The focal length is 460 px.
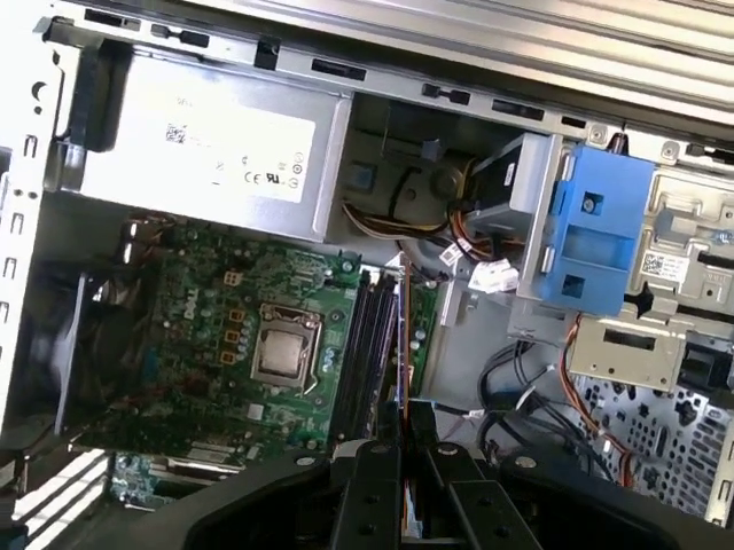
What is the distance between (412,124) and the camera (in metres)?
0.24

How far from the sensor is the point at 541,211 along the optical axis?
23.3 centimetres

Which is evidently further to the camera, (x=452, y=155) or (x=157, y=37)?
(x=452, y=155)

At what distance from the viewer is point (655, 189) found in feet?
0.78

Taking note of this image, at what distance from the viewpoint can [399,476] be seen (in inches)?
4.04

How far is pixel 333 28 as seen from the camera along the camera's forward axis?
0.707 feet

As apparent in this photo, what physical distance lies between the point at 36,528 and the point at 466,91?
14.98 inches

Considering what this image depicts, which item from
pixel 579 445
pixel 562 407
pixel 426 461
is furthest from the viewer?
pixel 562 407

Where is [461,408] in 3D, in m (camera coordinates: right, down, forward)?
(0.085, 0.116, 0.410)

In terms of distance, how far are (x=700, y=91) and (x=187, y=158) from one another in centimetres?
25.8

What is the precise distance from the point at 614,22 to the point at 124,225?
12.31 inches

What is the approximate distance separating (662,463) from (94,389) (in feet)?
1.20

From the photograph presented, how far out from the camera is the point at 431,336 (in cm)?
39.7

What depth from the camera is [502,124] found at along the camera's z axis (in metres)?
0.23

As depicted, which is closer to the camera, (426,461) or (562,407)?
(426,461)

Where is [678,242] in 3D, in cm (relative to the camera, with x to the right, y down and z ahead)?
(16.6, -2.0, 24.0)

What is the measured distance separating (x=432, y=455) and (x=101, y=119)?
227 mm

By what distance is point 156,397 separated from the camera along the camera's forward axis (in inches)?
15.18

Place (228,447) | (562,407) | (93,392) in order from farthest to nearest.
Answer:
1. (562,407)
2. (228,447)
3. (93,392)

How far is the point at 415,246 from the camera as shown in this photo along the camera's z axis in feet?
1.29

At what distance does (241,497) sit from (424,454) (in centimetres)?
4.9

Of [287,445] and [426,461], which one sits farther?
[287,445]

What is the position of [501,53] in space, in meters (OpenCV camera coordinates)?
(0.065, -0.109, 0.217)
